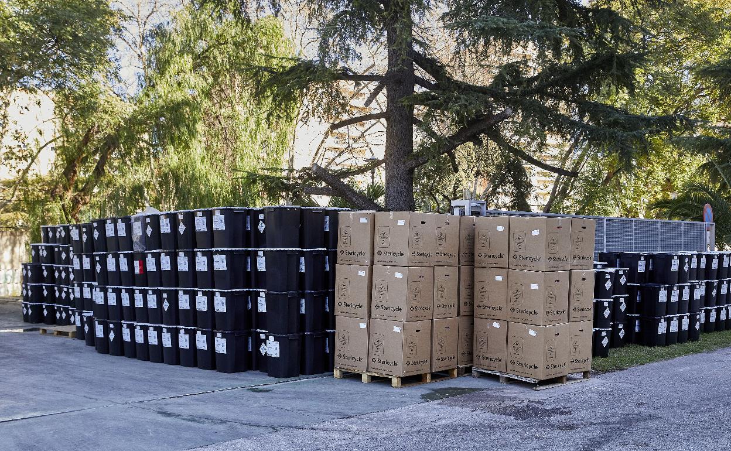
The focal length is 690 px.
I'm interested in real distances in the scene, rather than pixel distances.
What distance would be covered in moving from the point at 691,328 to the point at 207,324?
8763 mm

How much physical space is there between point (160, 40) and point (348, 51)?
787 centimetres

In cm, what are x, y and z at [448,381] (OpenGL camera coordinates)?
(104, -195, -867)

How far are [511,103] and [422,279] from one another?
7.25m

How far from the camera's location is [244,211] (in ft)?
30.6

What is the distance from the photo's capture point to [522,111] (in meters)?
14.6

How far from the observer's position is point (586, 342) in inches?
348

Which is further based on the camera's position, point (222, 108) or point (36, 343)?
point (222, 108)

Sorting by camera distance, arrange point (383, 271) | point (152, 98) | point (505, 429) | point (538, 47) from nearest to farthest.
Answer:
point (505, 429) → point (383, 271) → point (538, 47) → point (152, 98)

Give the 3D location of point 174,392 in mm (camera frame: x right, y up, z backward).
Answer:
(-2205, -1927, -8016)

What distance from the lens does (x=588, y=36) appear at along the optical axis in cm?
1647

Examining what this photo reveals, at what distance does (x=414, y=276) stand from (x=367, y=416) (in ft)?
6.61

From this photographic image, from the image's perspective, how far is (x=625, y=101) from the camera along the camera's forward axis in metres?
24.0

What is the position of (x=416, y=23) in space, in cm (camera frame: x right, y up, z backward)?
(109, 432, -1480)

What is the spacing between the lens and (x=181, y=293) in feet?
32.2

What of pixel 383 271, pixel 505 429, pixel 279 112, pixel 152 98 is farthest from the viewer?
pixel 152 98

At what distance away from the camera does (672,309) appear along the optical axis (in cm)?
1207

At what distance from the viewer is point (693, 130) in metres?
15.6

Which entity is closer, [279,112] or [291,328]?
[291,328]

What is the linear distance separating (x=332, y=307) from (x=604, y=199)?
21.7 meters

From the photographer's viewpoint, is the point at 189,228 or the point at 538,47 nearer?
the point at 189,228

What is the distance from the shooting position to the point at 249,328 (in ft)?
30.6

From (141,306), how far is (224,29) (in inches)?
485
